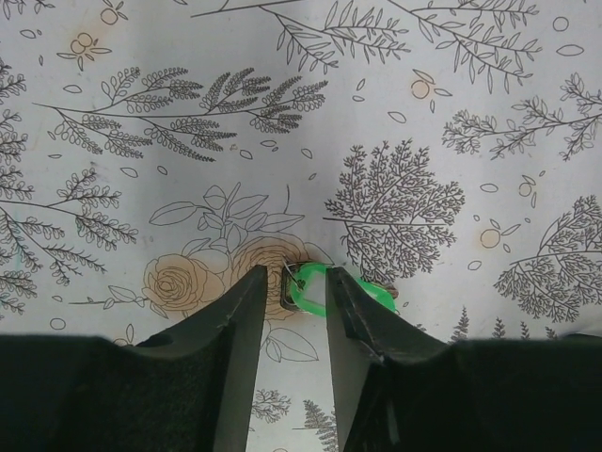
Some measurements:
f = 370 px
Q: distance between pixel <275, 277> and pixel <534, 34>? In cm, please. approximately 14.7cm
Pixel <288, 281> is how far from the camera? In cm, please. approximately 16.0cm
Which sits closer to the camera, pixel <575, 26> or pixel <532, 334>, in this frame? pixel <575, 26>
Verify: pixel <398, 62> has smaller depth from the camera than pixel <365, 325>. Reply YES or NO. NO
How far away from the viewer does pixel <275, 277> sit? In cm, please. approximately 16.0cm
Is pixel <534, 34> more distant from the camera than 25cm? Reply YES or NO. NO
